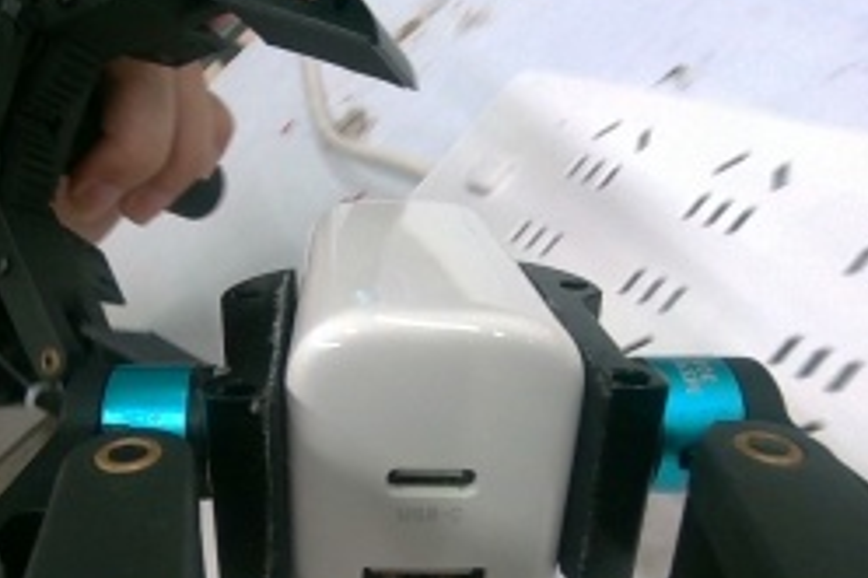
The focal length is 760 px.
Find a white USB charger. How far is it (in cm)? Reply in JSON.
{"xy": [435, 460], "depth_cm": 8.7}
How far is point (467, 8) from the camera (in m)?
0.359
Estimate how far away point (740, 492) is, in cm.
7.1
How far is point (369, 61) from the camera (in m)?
0.165
